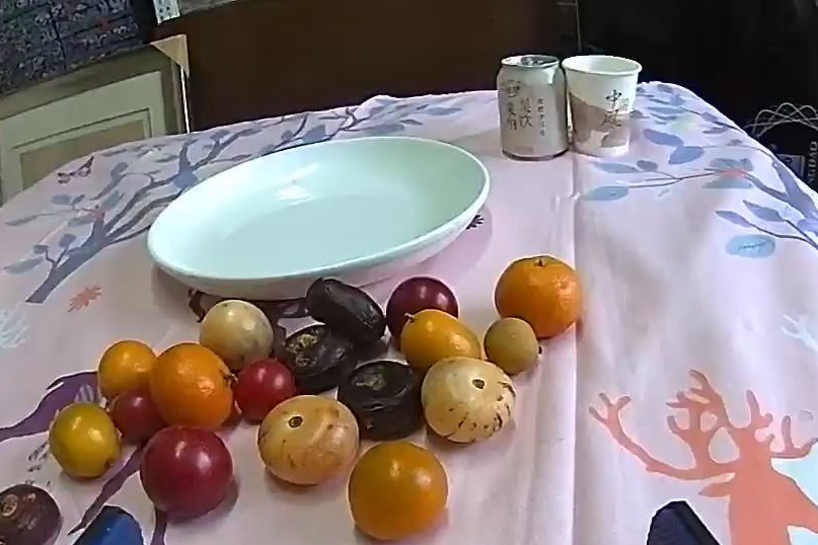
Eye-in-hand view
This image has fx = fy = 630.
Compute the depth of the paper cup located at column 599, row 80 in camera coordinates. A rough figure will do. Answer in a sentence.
The depth is 49 centimeters.
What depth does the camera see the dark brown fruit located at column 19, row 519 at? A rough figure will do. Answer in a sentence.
It's about 24 centimeters away.
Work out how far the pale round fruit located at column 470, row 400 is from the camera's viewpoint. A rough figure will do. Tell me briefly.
Depth: 26 centimeters.
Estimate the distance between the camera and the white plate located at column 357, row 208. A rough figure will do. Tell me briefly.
Close to 50 centimeters.
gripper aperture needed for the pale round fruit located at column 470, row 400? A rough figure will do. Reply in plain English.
The pale round fruit located at column 470, row 400: about 4 centimeters.
